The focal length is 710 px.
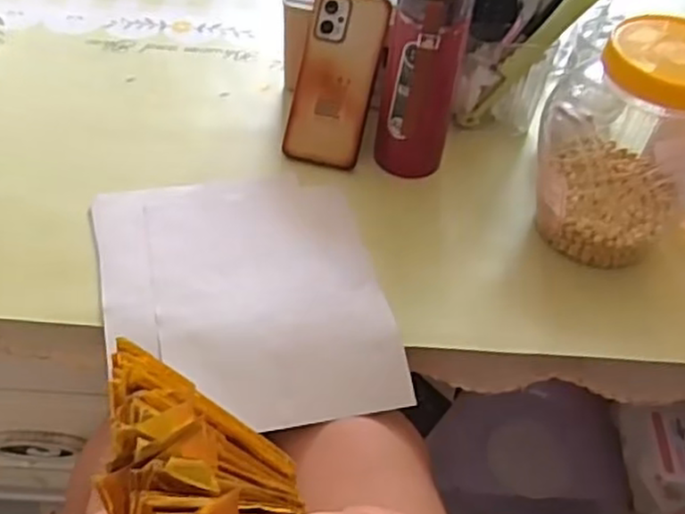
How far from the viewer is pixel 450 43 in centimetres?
60.9

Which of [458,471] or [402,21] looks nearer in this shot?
[402,21]

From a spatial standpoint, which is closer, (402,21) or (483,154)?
(402,21)

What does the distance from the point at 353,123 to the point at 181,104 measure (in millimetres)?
198

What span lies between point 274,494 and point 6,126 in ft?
1.957

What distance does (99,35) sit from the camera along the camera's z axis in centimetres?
84.8

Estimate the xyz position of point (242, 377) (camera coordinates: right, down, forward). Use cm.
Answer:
(-7.7, 9.3, 53.5)

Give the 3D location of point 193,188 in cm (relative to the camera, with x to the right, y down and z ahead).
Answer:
(-14.2, -6.5, 67.7)

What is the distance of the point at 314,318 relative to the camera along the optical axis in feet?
1.872

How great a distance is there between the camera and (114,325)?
1.840 ft

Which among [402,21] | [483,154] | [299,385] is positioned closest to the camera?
[299,385]

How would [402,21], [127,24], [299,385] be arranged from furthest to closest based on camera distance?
[127,24] > [402,21] > [299,385]

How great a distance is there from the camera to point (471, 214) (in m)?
0.692

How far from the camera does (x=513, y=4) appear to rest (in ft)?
2.371

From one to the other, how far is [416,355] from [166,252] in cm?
23.7

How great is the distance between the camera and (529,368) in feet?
1.998

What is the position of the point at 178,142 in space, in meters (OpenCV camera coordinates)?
(-0.170, -0.118, 0.735)

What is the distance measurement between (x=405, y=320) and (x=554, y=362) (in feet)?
0.430

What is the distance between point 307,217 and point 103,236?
0.184 metres

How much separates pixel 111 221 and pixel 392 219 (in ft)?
0.858

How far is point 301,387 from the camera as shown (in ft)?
1.760

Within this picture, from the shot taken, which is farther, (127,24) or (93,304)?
(127,24)

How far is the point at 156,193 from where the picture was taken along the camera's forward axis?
0.667 m
